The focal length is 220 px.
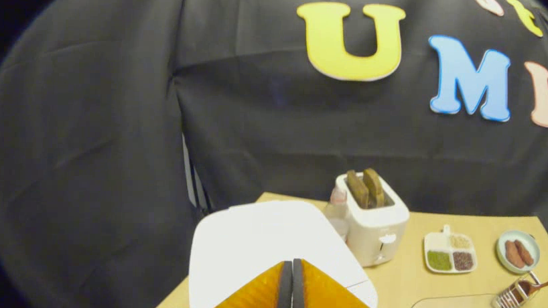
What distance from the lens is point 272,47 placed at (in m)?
0.64

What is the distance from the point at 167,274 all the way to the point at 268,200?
60.4 cm

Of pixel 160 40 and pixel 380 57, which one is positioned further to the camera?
pixel 160 40

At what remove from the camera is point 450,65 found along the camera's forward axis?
449 mm

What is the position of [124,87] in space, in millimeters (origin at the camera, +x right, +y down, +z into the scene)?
(-525, -270, 576)

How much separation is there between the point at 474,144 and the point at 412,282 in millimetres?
570

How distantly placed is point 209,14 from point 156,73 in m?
0.34

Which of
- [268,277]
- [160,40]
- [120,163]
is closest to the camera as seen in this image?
[268,277]

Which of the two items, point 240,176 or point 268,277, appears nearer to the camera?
point 268,277

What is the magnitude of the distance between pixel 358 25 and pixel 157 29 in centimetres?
76.0

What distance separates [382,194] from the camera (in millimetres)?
429

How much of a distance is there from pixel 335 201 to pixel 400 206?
156 millimetres

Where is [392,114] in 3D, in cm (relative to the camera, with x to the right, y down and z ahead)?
(37.2, -15.1, 59.7)

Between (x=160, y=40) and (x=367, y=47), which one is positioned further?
(x=160, y=40)

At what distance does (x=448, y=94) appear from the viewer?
1.610 ft

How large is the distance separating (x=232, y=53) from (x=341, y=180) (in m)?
0.61

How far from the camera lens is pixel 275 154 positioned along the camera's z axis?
0.79m

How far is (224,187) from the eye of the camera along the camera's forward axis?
942 mm

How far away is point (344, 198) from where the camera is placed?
0.40m

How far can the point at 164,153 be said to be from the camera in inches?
30.47

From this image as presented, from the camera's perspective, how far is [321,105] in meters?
0.67

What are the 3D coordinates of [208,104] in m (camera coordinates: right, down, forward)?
(-0.262, -0.222, 0.799)

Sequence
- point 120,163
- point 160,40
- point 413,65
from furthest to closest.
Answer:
1. point 160,40
2. point 120,163
3. point 413,65
